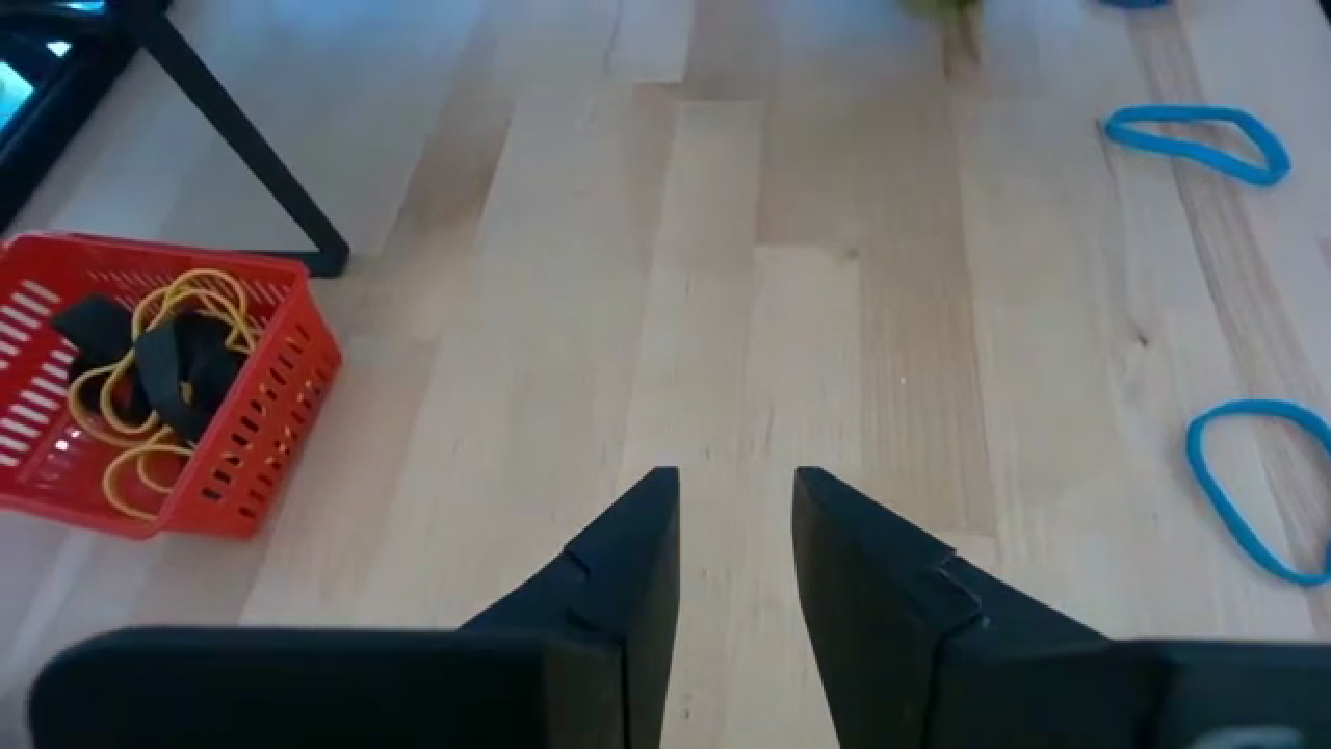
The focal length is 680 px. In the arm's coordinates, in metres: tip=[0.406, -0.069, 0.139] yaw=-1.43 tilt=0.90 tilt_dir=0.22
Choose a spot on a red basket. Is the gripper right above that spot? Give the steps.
Red basket: pixel (57, 267)
Going straight down, the gripper lands at: (745, 654)
Error right in the image ≈ -0.300 m
Error up in the image ≈ 0.159 m
Image right, in the arm's axes = (cos(yaw), sin(yaw)) = (cos(-1.43), sin(-1.43)) = (0.140, -0.990)
Image up, in the arm's axes = (-sin(yaw), cos(yaw)) = (0.990, 0.140)
Move = error right · image right + error up · image up = -0.300 · (0.140, -0.990) + 0.159 · (0.990, 0.140) = (0.115, 0.319) m
New position = tip + move = (0.406, -0.069) + (0.115, 0.319) = (0.521, 0.250) m
Distance to move = √(0.115² + 0.319²) = 0.339 m
Lined up (within 0.02 m)? 0.339 ≥ 0.02, so no
